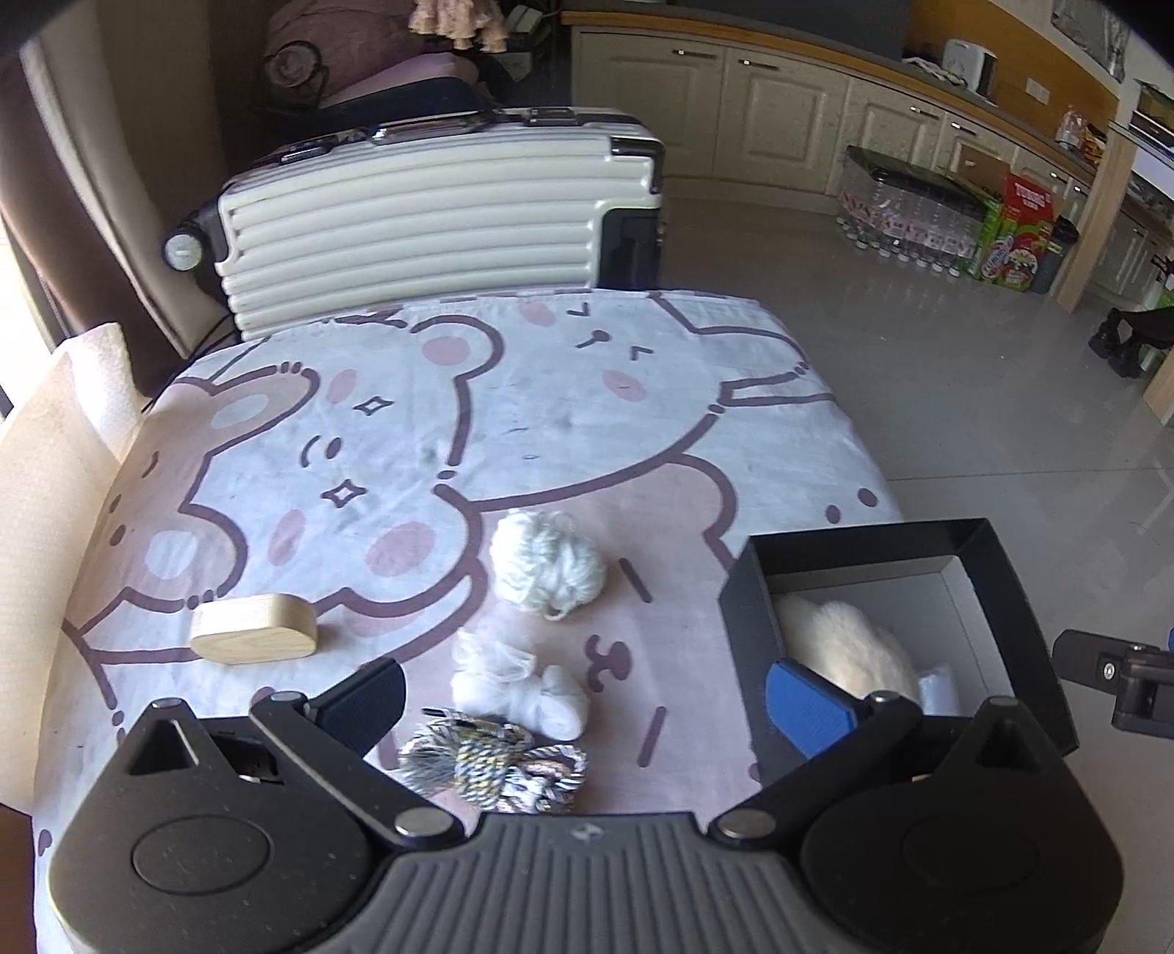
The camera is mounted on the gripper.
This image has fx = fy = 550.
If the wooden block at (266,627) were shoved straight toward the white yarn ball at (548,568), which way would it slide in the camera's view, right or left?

Right

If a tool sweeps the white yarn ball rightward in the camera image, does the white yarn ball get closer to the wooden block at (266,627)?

No

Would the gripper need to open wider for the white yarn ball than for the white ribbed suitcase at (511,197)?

No

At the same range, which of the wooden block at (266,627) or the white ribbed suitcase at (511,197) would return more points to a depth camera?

The white ribbed suitcase

